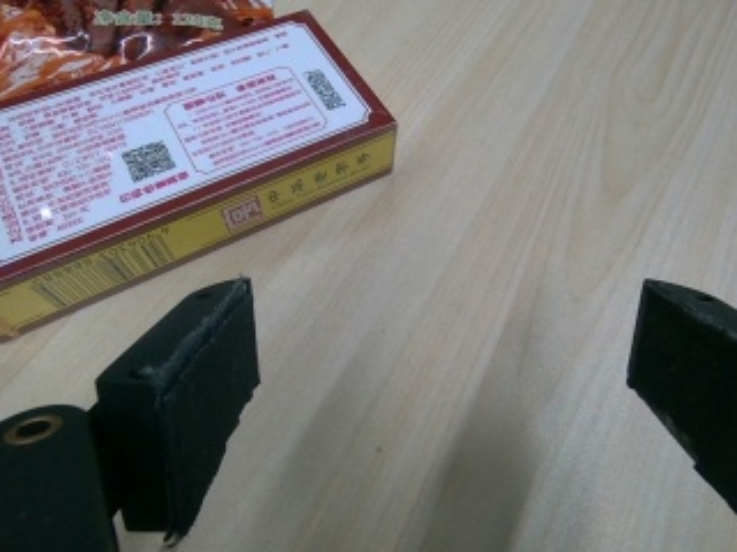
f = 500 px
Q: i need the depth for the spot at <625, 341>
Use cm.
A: ~13.9cm
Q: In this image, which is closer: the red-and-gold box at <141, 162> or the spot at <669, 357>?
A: The spot at <669, 357>
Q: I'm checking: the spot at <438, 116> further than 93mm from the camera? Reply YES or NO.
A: YES
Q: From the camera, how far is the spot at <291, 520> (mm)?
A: ~118mm
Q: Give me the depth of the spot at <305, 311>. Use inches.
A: ~5.6in
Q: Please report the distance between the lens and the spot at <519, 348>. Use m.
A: ~0.137m
